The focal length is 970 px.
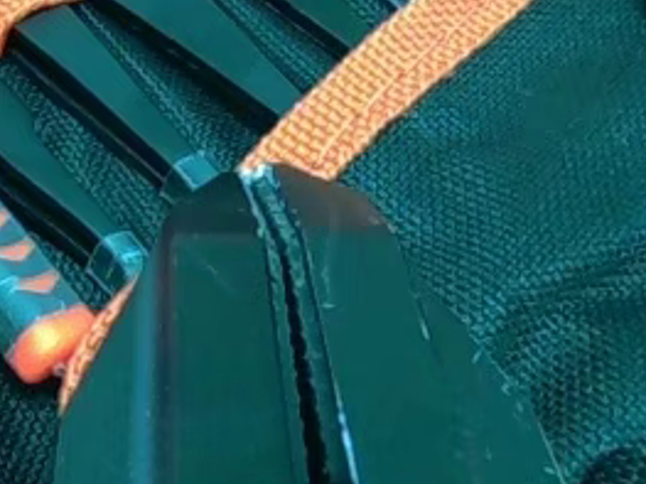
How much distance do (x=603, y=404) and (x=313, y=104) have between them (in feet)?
0.14

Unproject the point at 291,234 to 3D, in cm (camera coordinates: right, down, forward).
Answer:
(-0.3, -0.1, 7.8)

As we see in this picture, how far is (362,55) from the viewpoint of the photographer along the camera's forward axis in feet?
0.37

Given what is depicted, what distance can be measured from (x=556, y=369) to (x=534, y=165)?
2.4cm

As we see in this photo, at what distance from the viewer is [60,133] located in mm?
107

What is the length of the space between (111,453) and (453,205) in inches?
2.19

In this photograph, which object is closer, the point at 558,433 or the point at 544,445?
the point at 544,445

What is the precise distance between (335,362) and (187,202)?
0.078 ft

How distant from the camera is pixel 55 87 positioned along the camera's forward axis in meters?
0.11

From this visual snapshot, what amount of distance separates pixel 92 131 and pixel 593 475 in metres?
0.06

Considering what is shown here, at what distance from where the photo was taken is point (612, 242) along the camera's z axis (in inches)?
4.24

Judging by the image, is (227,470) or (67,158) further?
(67,158)

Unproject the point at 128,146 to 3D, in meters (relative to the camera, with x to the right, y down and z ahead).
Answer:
(-0.022, -0.011, 0.107)

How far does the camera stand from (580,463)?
0.320 feet

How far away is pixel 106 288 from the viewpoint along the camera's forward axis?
97mm

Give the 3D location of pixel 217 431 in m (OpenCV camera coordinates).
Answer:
(-0.007, 0.012, 0.061)

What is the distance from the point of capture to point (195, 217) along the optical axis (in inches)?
3.14

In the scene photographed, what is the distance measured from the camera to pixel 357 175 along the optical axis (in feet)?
0.35

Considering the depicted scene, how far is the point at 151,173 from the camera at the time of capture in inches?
4.18

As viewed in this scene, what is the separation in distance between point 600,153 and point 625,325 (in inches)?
0.83

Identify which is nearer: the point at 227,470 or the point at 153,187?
the point at 227,470
